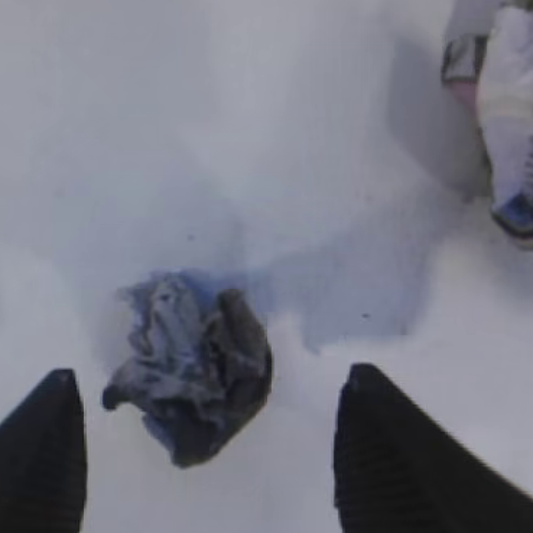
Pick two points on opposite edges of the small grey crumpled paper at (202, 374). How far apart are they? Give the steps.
True span ≈ 2.7 cm
Endpoints: (128, 358), (270, 389)
Span in pixels = √((270 − 128)² + (389 − 358)²) = 145 px
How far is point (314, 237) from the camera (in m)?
0.142
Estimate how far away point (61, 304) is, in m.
0.145
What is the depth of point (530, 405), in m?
0.150
